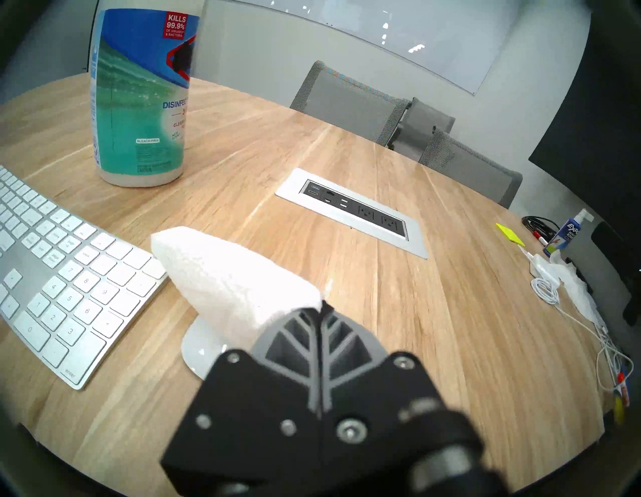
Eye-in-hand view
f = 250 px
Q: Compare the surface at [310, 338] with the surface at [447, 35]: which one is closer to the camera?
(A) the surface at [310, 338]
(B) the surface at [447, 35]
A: (A)
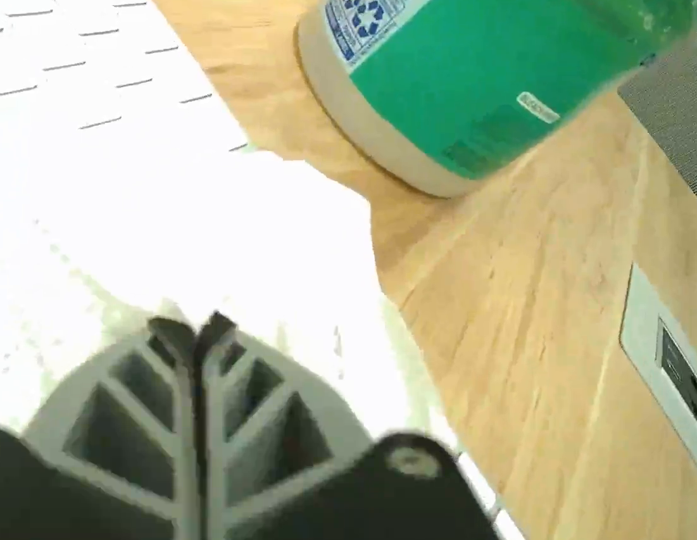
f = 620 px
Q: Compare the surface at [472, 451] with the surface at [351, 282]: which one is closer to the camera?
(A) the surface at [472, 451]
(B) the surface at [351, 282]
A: (B)
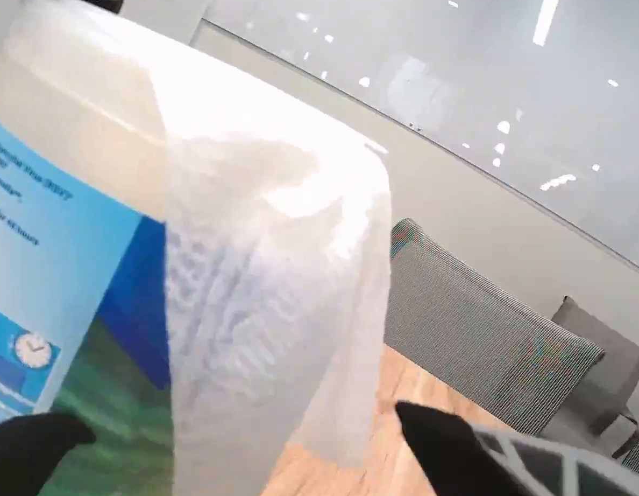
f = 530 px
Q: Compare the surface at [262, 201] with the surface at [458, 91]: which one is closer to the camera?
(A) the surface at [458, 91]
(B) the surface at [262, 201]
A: (B)
